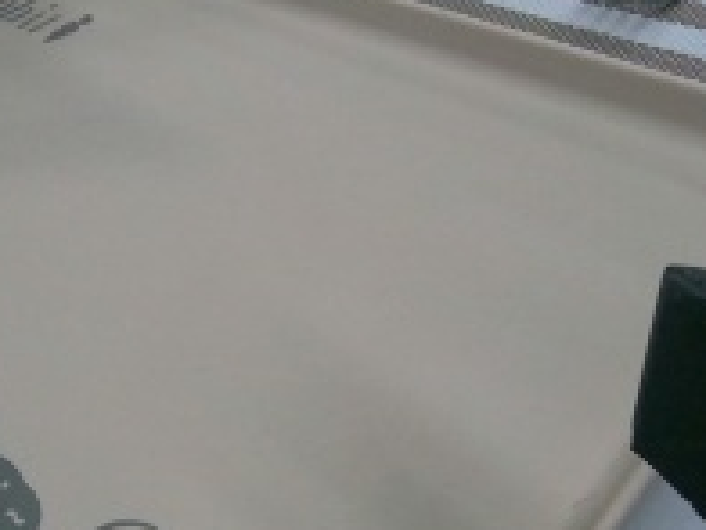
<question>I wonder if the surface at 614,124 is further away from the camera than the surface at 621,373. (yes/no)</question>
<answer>Yes</answer>
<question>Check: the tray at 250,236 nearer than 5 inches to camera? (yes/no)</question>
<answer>No</answer>
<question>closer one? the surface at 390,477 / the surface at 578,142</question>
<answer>surface at 390,477</answer>
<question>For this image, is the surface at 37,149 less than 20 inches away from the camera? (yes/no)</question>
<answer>Yes</answer>
